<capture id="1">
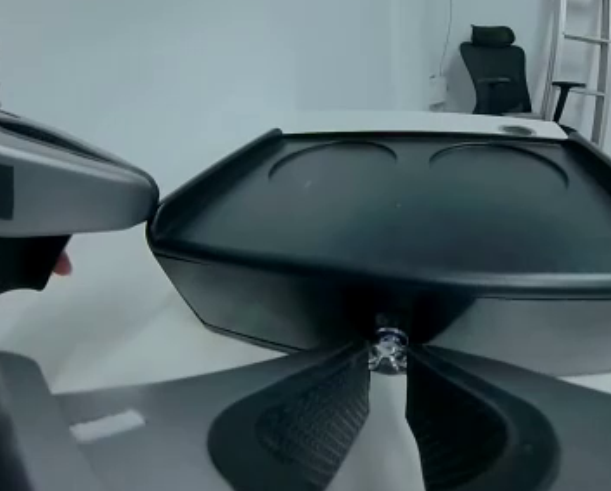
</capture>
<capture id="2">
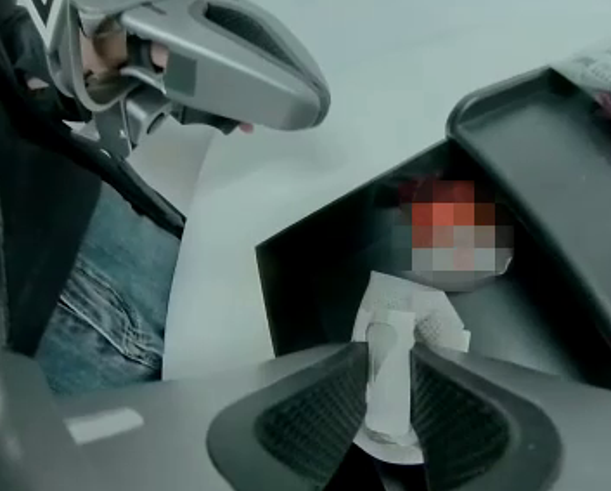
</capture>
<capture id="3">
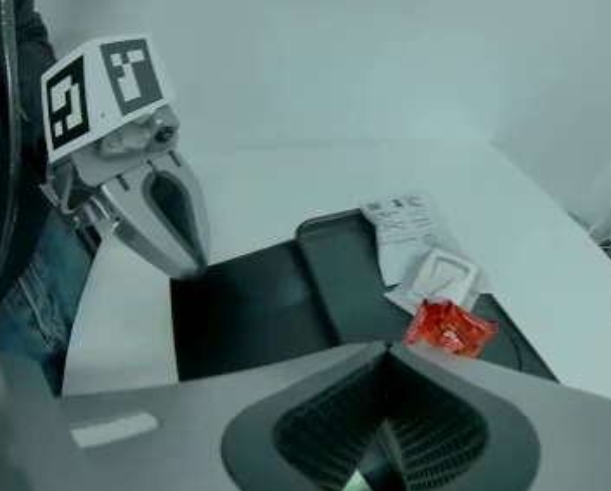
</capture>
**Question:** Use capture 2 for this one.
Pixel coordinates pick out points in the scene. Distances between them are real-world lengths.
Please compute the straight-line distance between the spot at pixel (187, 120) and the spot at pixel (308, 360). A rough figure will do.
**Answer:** Around 18 centimetres

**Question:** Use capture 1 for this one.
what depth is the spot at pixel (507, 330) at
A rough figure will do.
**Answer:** Around 8 centimetres

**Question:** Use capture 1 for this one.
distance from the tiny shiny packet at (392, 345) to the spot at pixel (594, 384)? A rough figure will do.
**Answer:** Around 12 centimetres

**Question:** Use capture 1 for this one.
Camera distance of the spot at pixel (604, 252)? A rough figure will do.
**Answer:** Around 6 centimetres

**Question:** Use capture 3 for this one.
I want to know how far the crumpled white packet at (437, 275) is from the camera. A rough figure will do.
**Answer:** Around 19 centimetres

